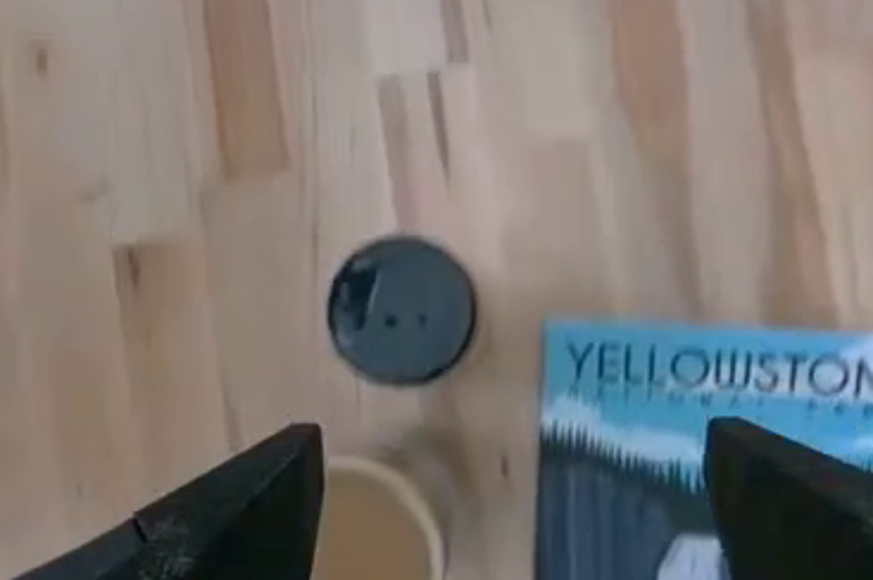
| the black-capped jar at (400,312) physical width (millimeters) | 44 |
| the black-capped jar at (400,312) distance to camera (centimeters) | 22.4 |
